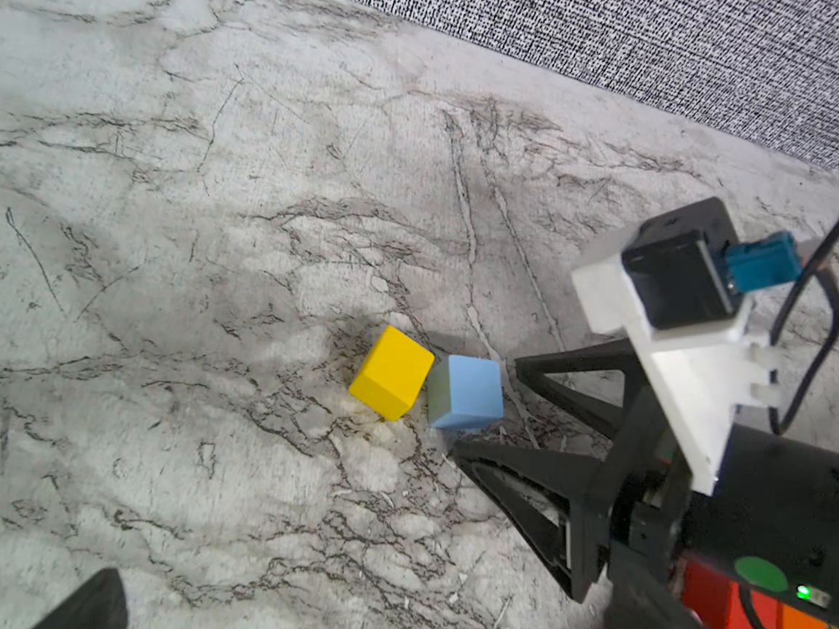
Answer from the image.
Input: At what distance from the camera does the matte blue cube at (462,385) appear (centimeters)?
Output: around 24.3 cm
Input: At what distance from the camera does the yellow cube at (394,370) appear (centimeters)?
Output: around 23.7 cm
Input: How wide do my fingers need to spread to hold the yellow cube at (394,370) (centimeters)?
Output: around 2.9 cm
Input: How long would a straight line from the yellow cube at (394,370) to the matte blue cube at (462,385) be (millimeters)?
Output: around 35 mm
